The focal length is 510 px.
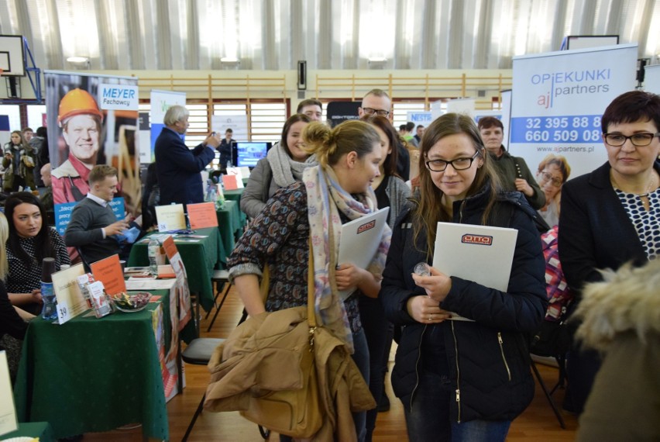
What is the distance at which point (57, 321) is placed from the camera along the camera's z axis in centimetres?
215

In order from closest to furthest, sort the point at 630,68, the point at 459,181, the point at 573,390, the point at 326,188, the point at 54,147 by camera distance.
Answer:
the point at 459,181 < the point at 326,188 < the point at 573,390 < the point at 630,68 < the point at 54,147

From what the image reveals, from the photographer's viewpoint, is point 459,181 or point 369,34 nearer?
point 459,181

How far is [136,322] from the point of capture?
2.22 metres

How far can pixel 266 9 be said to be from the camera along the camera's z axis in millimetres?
13242

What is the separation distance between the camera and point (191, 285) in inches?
149

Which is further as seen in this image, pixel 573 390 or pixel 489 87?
pixel 489 87

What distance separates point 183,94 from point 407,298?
796cm

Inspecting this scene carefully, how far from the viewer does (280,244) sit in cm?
159

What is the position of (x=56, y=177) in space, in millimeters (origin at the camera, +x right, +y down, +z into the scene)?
(-2478, -390, 4621)

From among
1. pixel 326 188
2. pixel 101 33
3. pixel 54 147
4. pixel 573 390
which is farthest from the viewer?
pixel 101 33

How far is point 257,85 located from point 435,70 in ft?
15.8

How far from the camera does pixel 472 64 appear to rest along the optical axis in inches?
540

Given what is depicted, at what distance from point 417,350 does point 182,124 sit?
385 centimetres

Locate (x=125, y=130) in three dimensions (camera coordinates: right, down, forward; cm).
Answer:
(-201, -89, 502)

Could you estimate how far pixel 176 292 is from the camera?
2.81 meters

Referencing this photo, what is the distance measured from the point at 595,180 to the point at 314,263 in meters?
1.00

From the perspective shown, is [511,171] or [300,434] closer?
[300,434]

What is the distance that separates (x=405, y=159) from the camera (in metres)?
2.90

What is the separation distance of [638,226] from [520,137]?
8.23ft

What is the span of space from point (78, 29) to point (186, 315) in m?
13.0

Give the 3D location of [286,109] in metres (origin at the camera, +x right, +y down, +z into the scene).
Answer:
(-1.20, -3.04, 13.94)

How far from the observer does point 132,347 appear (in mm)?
2232
